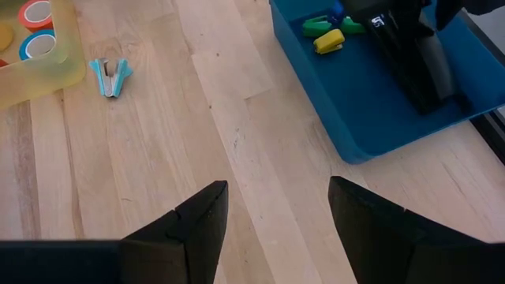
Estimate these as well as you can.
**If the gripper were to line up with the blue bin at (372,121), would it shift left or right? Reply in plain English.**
Relative to the gripper, the blue bin is on the right.

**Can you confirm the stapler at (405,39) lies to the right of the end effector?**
Yes.

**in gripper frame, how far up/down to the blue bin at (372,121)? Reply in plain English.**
The gripper's vertical error to the blue bin at (372,121), expressed in its own frame, is 3.3cm down.

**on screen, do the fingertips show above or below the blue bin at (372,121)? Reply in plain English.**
The fingertips appear below the blue bin at (372,121) in the photo.

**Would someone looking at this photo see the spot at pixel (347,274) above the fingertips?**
No.

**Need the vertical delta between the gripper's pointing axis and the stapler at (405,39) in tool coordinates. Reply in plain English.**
In the gripper's frame, the stapler at (405,39)'s up/down displacement from the approach line is 6.5cm up.

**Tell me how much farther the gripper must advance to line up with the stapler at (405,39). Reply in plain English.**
Measured along the approach axis, the fingertips are short of the stapler at (405,39) by 24.7cm.

